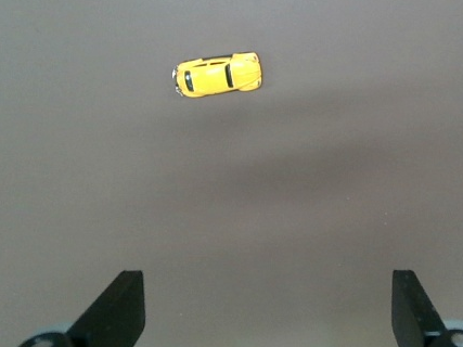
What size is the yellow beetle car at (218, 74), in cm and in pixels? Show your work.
Real size ≈ 10.9 cm
Edge pixels: (174, 80), (260, 69)
Apparent size = sqrt((260 - 174)^2 + (80 - 69)^2) = 87 px
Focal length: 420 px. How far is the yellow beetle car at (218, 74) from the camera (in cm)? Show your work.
Distance from the camera = focal length * real size / apparent size = 420 * 10.9 / 87 = 52.6 cm
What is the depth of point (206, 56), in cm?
53.6
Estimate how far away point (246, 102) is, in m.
0.553
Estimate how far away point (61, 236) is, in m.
0.590
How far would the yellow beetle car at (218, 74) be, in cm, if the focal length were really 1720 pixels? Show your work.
Distance from the camera = focal length * real size / apparent size = 1720 * 10.9 / 87 = 215.5 cm
